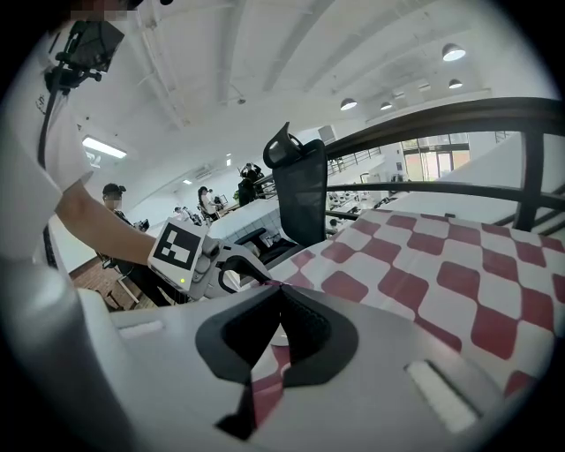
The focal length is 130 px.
In this image, which is closer: point (240,272) or point (296,280)? point (240,272)
Give me the range from the camera to point (185,156). In cm, please. Roughly is fine. 327
Is point (181,260) nearer the camera than point (320,243) is? Reply YES or NO. YES.
How much distance separates the camera from point (368,186)? In cm, please. Roughly is fine. 54
Say how far point (320,243) is from point (368,186). In cm, please. Roughly is fine. 37
